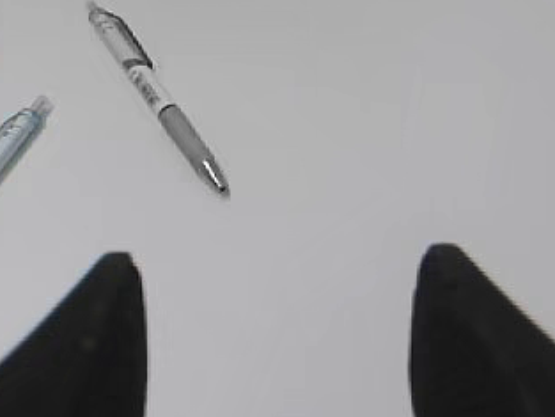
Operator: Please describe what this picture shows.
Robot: The picture shows a pen with a grey grip and part of a second, bluish pen lying on a plain pale surface, with two dark gripper fingers visible at the lower edge.
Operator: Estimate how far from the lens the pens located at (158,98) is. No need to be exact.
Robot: 0.43 meters.
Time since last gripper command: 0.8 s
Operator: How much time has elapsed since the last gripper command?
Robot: The time elapsed since the last gripper command is 0.8 s.
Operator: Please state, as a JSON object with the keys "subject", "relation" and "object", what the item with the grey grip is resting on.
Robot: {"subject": "pen with grey grip", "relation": "on", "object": "pale surface"}
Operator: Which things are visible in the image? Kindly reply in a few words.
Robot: Two pens, gripper fingers, pale surface
